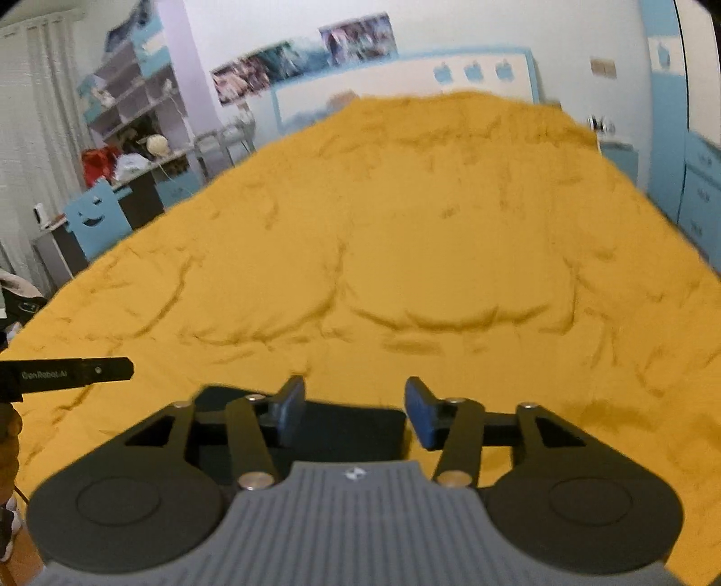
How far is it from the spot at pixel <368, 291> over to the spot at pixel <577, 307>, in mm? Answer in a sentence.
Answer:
distance from the spot at pixel <368, 291> to the spot at pixel <577, 307> is roughly 275 millimetres
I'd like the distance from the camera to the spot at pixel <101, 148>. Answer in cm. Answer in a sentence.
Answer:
The spot at pixel <101, 148> appears at a camera distance of 221.4 centimetres.
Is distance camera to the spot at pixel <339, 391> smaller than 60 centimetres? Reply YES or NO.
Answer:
YES
